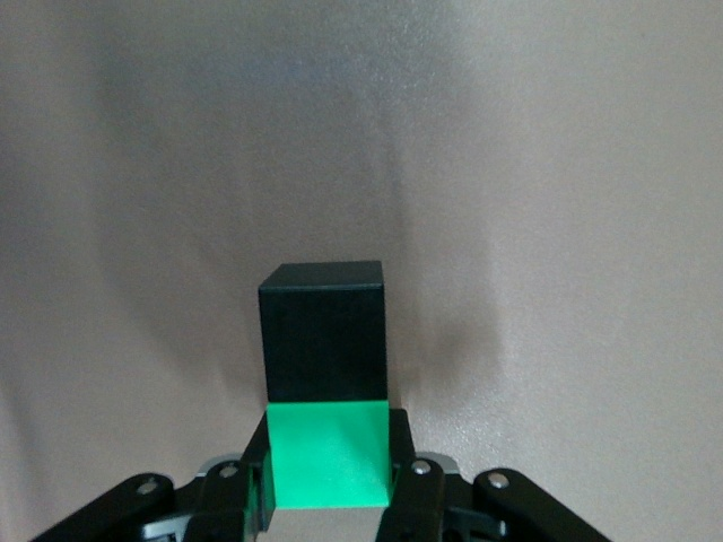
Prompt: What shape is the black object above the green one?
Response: Roughly a cube

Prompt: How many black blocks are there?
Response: There is one black block.

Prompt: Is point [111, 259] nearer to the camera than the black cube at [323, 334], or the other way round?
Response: The black cube at [323, 334].

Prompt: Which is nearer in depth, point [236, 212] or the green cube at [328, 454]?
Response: The green cube at [328, 454].

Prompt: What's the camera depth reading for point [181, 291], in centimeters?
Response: 16.5 cm.

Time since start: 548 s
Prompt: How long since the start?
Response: 548 s

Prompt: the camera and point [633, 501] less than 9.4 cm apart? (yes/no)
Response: No.

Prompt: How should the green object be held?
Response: Firmly, by its opposite sides

